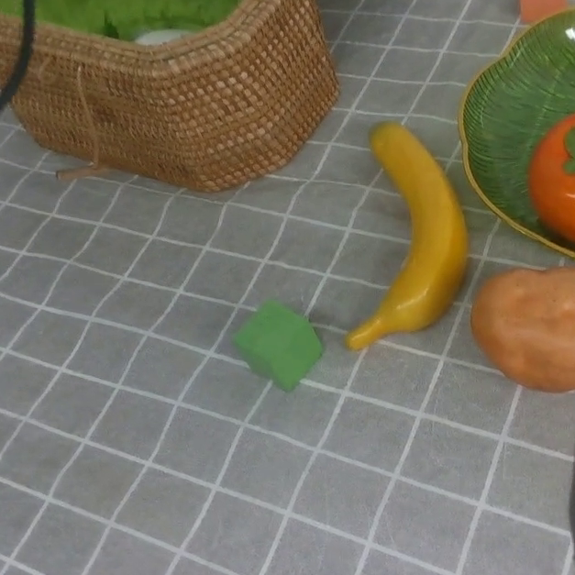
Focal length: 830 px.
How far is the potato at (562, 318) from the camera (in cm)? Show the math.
Physical size ≈ 6.5 cm
Edges: (562, 268), (562, 392)
Apparent size = 392 - 268 = 124 px
Depth = focal length * physical size / apparent size = 830 * 6.5 / 124 = 43.5 cm
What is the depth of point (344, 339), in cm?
51.8
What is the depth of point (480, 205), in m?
0.56
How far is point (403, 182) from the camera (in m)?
0.55
